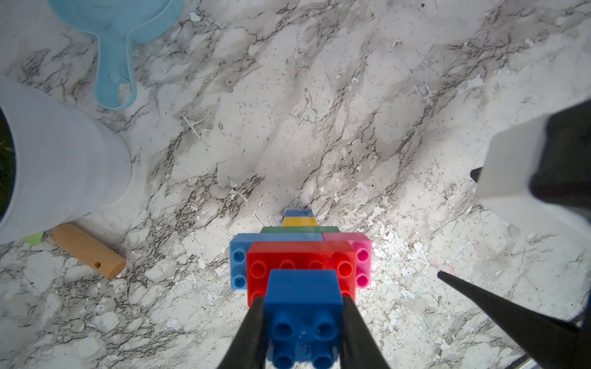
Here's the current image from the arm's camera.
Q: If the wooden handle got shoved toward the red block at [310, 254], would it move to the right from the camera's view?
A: Yes.
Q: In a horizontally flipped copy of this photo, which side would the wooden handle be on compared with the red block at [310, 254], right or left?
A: Right.
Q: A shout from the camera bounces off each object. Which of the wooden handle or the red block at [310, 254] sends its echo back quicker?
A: The red block.
